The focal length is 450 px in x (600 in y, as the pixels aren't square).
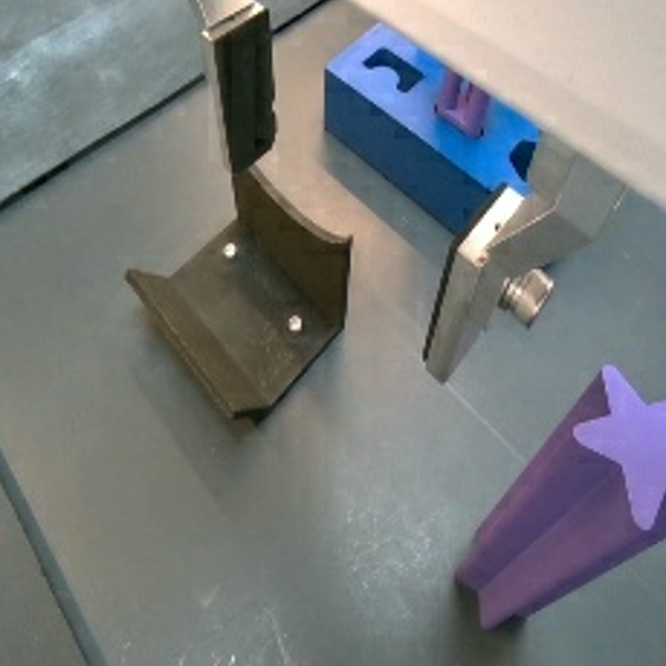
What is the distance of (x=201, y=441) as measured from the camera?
0.302 metres

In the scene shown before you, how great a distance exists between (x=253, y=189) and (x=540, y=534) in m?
0.248

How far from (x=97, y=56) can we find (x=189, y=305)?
230 mm

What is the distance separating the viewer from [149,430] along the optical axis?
11.94 inches

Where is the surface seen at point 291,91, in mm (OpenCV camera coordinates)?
(-44, -190, 467)

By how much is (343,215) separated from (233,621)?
0.252m

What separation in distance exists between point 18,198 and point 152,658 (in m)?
0.324

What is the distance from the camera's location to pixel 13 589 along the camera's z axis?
9.35 inches

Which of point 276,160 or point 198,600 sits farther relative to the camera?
point 276,160

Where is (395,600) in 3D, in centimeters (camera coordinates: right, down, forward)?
(3.6, 11.7, 26.6)

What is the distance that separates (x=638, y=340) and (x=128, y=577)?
0.380 m

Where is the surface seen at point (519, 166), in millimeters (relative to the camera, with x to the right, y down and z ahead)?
(157, -106, 384)

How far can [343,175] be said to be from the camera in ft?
1.368

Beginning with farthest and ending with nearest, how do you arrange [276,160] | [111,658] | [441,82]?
[276,160]
[441,82]
[111,658]

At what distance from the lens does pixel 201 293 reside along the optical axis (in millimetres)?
344

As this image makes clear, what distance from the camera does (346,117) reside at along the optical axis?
16.34 inches

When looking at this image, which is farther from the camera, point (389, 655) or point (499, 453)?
point (499, 453)

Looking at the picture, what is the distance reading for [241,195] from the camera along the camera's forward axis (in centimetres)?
35.3

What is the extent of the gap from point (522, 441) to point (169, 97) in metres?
0.405

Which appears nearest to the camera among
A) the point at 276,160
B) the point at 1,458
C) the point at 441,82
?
the point at 1,458

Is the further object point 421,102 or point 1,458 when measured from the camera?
point 421,102

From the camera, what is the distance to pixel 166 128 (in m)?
0.437

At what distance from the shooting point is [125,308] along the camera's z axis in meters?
0.344
